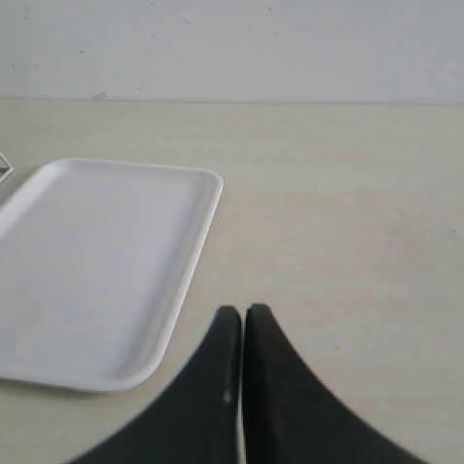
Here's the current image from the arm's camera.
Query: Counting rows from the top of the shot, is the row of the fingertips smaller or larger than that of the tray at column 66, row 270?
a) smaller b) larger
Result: b)
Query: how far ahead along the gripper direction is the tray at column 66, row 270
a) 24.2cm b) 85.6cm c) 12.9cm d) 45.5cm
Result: a)
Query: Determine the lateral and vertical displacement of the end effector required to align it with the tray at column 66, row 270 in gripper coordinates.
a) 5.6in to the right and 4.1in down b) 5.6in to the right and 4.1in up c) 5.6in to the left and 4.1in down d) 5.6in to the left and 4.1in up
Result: c)
